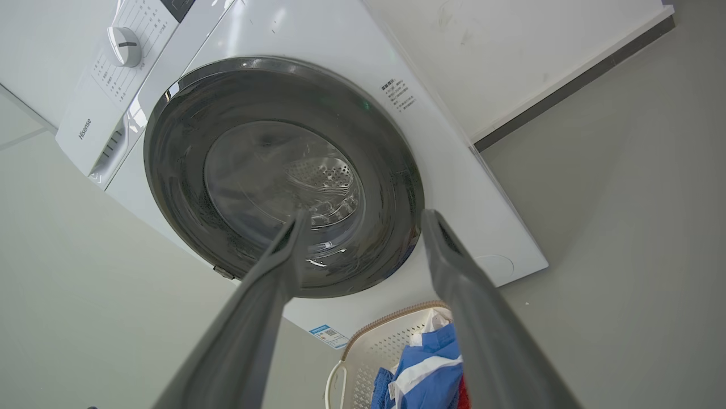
Where along the depth axis is the spot at column 142, row 41, counting from the camera in cm? Just the number. -> 39.6
Along the viewing direction, how far away is the spot at column 545, row 49 in cm? Just the number. -> 85.6
Looking at this photo, what's the depth of the spot at column 442, row 339 in cm? Just the number. -> 52.4
Please tell me the depth of the spot at column 610, row 99 as seen from the camera. Measure in cm. Just the number. -> 78.3
Of the spot at column 281, row 30 and the spot at column 265, row 159, which has the smaller depth? -> spot at column 281, row 30
So how far away from us is the spot at column 636, row 228 in this picture in cm? Just the number. -> 52.4
how far away is the spot at column 265, row 159 from the spot at column 142, row 41
Measure in cm. Just the number. -> 24.1
